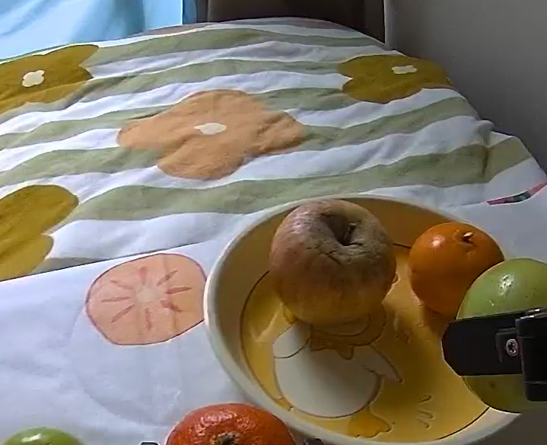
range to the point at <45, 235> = 68 cm
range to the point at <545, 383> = 11 cm
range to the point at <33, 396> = 29 cm
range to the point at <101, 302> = 35 cm
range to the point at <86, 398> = 29 cm
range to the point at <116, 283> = 36 cm
